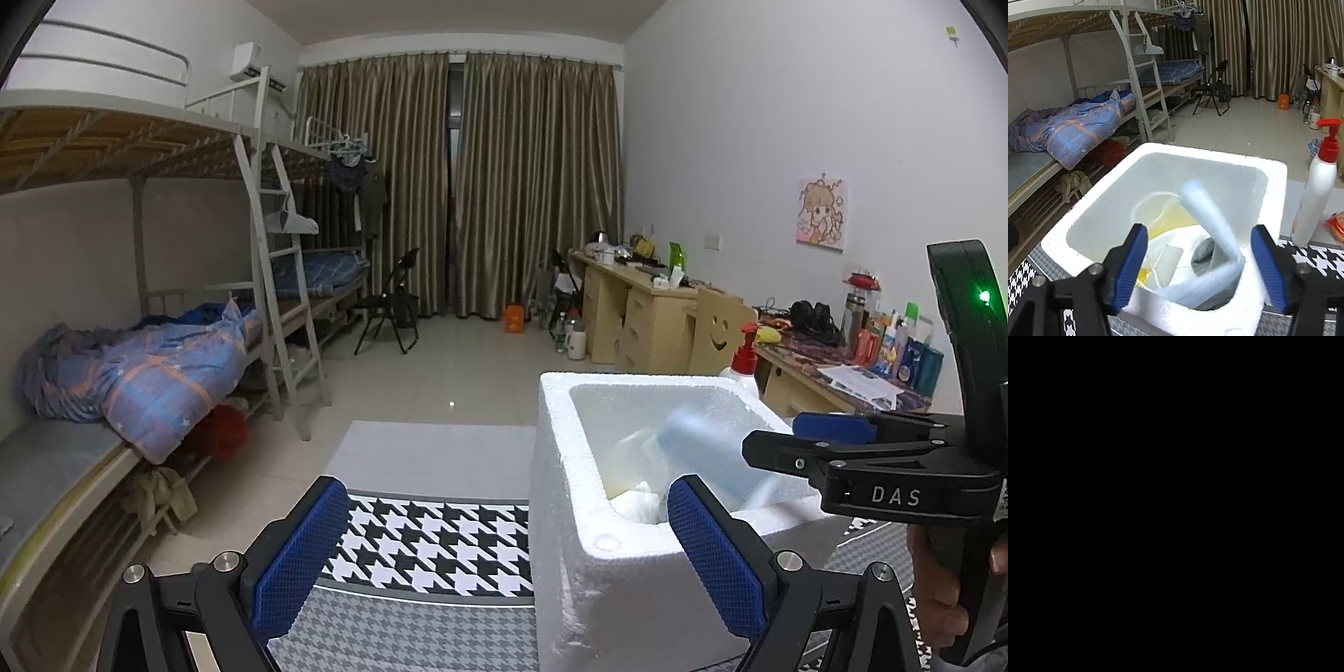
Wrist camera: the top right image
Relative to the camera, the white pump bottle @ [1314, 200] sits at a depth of 0.7 ft.
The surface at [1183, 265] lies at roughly 0.7 ft from the camera.
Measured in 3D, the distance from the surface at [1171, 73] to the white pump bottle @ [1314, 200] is 10.5 ft.
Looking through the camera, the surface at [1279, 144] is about 6.5 ft away.
